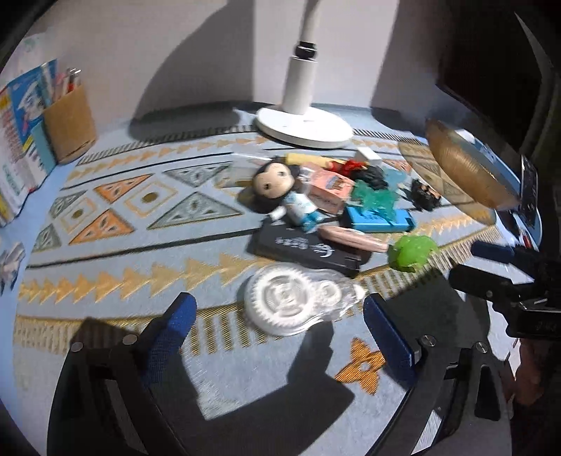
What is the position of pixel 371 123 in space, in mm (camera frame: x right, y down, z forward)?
(208, -244, 400)

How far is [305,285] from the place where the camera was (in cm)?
13.5

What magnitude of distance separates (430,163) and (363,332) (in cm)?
37.9

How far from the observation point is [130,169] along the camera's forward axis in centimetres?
21.8

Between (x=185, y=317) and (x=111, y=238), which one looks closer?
(x=185, y=317)

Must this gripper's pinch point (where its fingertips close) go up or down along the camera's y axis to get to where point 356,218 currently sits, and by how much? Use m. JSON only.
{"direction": "up", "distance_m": 0.049}

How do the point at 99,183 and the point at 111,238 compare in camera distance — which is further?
the point at 99,183

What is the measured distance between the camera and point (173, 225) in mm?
171

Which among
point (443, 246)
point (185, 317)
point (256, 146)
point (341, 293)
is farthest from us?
point (256, 146)

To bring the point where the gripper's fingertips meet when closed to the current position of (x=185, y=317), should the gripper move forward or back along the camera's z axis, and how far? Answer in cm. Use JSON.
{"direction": "back", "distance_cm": 3.5}

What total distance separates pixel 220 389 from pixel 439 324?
17.5cm

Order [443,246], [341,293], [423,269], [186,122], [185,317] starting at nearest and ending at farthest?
[185,317] < [341,293] < [423,269] < [443,246] < [186,122]

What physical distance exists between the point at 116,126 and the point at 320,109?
15.67 inches

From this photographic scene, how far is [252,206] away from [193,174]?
83 millimetres

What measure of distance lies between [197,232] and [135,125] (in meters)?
0.306

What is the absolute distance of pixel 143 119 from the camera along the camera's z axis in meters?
0.304

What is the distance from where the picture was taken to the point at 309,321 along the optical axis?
122 mm

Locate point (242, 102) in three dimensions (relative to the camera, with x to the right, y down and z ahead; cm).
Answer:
(-6.8, -25.1, 35.3)

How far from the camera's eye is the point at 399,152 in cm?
33.1

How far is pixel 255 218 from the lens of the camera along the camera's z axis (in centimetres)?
18.6

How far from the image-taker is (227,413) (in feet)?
0.292

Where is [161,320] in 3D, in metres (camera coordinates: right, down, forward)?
(-0.051, 0.038, 0.079)

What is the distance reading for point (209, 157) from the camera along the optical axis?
242 mm

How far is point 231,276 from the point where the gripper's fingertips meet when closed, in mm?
37

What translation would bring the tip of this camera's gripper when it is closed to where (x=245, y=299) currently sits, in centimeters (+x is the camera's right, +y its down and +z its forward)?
(-2.1, 0.9, 0.7)

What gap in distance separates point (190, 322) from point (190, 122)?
12.76 inches
